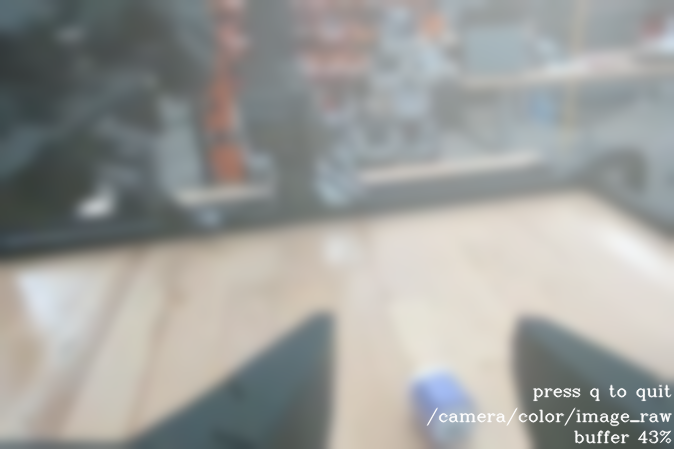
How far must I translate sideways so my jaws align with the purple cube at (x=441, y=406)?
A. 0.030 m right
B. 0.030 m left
A.
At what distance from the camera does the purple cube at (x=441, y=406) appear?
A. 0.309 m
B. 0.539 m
A.
